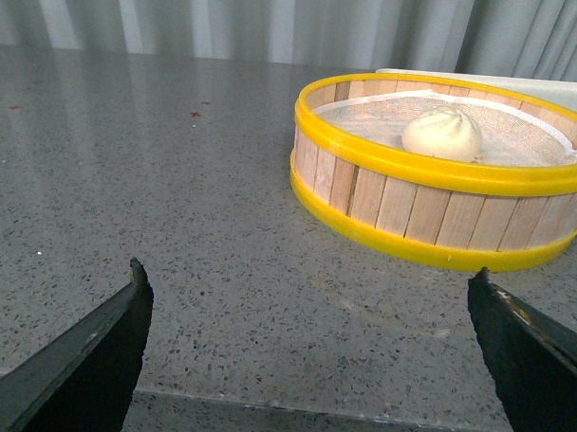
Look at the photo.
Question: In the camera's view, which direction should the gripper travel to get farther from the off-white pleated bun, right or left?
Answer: left

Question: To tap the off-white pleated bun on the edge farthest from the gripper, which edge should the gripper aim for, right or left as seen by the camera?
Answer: right

